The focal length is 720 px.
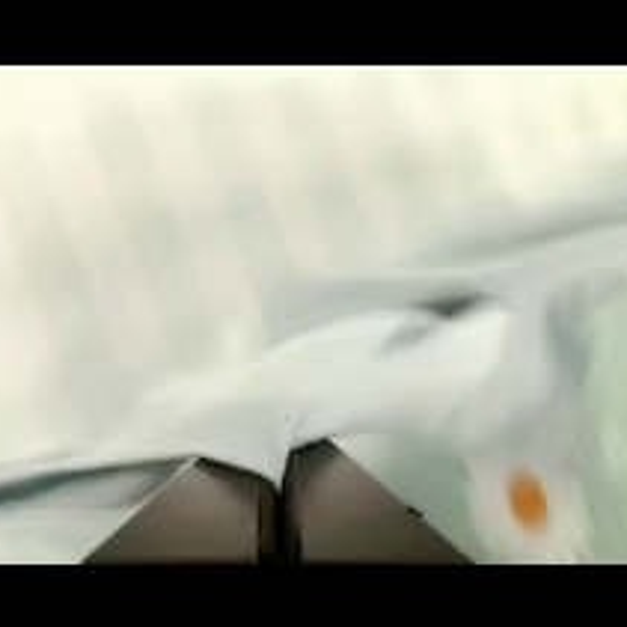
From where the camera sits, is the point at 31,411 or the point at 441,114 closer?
the point at 31,411

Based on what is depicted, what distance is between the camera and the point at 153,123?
50.4cm

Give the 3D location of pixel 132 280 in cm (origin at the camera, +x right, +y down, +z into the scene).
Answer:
(-12.5, -2.3, 48.8)

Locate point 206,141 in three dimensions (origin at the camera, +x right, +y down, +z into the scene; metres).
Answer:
(-0.078, -0.126, 0.521)

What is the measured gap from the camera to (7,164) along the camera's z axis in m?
0.458

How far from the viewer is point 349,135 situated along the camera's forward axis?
1.896 ft

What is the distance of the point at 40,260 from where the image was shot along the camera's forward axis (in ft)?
1.519

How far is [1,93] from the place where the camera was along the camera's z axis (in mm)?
458

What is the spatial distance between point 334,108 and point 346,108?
0.037 ft

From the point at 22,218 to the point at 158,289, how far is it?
0.329 ft

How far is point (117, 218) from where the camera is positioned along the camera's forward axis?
48.8cm

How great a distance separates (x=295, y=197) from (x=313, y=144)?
4.8 cm

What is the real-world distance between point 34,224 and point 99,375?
0.108 meters

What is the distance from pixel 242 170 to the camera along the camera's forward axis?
0.532 metres

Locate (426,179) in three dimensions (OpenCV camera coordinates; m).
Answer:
(0.095, -0.113, 0.607)

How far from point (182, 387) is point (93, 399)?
0.196 feet

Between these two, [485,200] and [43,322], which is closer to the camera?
[43,322]

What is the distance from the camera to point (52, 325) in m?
0.462

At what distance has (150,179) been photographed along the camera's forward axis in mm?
500

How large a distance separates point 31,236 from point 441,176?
0.337m

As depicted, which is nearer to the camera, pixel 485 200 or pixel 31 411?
pixel 31 411
